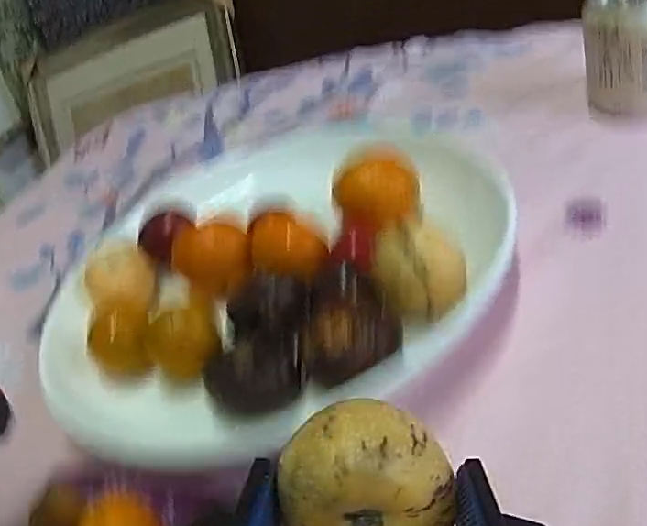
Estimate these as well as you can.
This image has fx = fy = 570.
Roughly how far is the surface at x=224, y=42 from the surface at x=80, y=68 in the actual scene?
0.423 m
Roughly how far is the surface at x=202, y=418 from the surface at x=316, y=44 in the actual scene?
1.053 m
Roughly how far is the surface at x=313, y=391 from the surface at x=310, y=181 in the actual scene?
0.184 m
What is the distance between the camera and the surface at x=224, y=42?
1.160 m
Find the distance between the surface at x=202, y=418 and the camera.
0.238 m
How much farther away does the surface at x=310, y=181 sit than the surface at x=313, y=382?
0.153 m
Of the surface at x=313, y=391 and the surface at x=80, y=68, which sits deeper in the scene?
The surface at x=80, y=68
